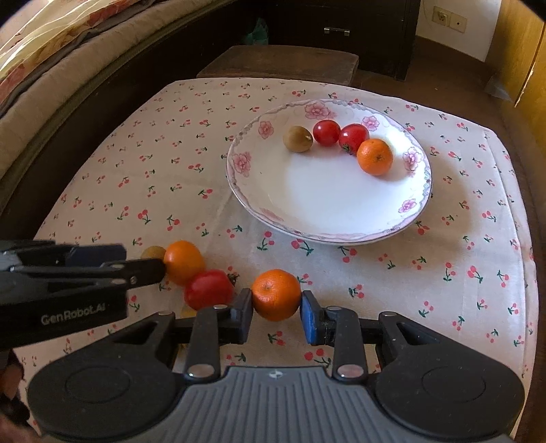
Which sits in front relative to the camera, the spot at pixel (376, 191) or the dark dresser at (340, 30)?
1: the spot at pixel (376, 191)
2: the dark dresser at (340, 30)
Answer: 1: the spot at pixel (376, 191)
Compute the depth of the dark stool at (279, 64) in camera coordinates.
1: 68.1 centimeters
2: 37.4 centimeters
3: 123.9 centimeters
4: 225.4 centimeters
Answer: 2: 37.4 centimeters
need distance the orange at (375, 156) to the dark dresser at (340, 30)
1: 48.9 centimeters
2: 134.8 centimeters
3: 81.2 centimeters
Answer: 3: 81.2 centimeters
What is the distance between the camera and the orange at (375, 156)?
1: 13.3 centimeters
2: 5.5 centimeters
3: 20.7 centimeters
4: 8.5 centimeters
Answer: 3: 20.7 centimeters
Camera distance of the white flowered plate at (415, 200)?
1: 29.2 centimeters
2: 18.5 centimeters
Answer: 2: 18.5 centimeters
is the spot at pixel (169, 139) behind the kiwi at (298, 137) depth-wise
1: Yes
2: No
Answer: 1: Yes
